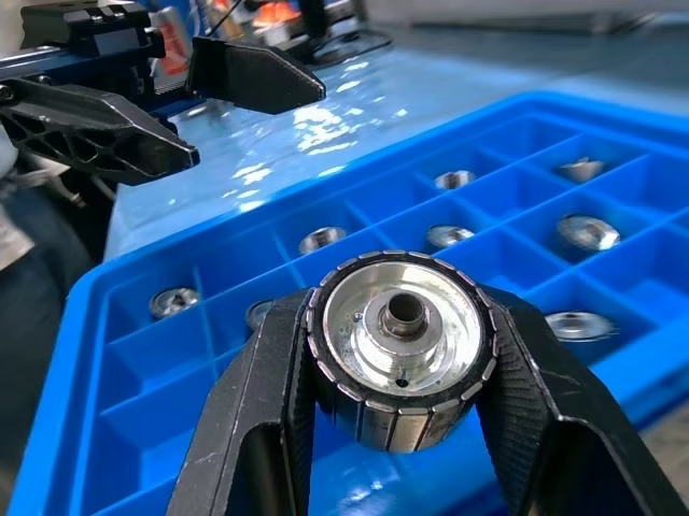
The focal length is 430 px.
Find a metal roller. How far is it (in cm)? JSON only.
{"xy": [403, 348], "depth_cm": 7.2}
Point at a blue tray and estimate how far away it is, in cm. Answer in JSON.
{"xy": [130, 378], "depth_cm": 21.8}
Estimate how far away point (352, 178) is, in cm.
28.1
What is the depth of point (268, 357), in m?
0.070
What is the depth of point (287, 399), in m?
0.063
